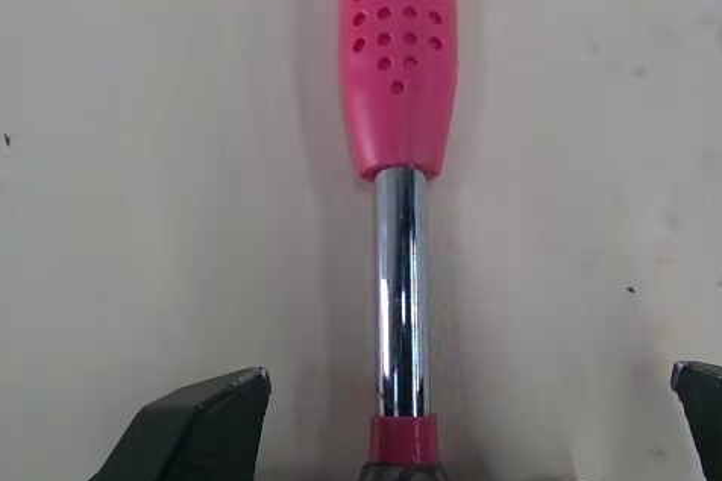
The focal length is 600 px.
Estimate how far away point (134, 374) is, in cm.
11.0
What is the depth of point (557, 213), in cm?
11.8
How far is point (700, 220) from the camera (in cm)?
12.1
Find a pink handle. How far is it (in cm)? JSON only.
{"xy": [399, 17], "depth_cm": 11.0}
